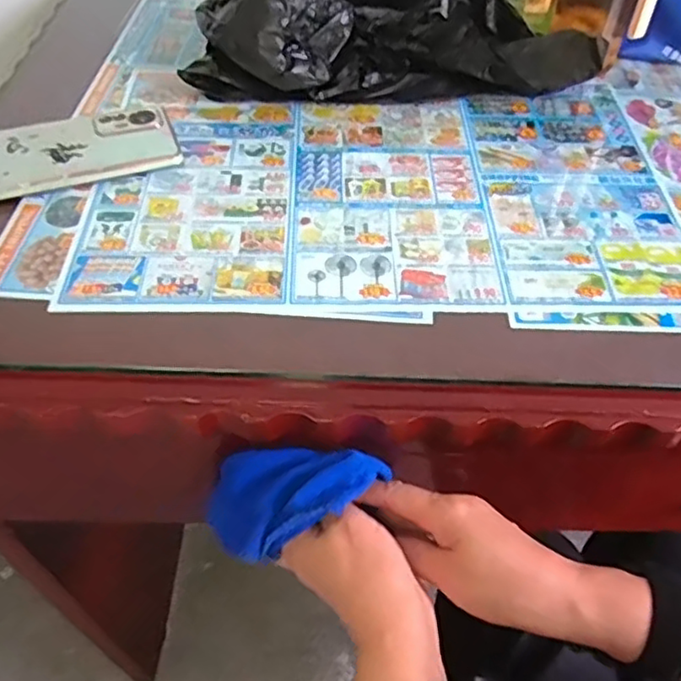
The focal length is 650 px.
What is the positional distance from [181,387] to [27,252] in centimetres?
15.9

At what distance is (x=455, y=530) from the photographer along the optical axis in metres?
0.35

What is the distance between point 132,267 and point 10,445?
0.13 meters

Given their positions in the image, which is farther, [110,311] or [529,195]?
[529,195]

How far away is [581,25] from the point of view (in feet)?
1.94

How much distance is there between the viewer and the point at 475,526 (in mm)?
353

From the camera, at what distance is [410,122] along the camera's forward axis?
55.5 cm

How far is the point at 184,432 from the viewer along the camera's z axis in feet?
1.26

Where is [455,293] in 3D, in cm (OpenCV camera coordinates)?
(7.7, -3.1, 42.8)

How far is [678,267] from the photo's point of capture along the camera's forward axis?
0.45m

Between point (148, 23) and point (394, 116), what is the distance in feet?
0.94

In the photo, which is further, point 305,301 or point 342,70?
point 342,70

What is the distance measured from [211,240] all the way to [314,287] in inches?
3.33

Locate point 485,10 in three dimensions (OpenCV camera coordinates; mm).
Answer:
(131, -298, 585)

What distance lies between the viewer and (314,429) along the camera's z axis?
0.38 metres

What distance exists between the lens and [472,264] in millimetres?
445

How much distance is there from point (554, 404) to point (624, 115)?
13.08 inches

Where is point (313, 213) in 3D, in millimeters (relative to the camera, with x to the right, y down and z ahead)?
(-19, -93, 476)

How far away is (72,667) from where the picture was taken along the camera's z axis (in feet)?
3.18

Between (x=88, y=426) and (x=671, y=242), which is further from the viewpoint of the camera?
(x=671, y=242)

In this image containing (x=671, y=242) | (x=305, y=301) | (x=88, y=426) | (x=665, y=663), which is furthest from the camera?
(x=671, y=242)

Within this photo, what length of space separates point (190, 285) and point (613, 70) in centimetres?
46.3

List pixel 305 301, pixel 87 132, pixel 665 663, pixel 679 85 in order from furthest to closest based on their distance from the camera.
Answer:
pixel 679 85 → pixel 87 132 → pixel 305 301 → pixel 665 663
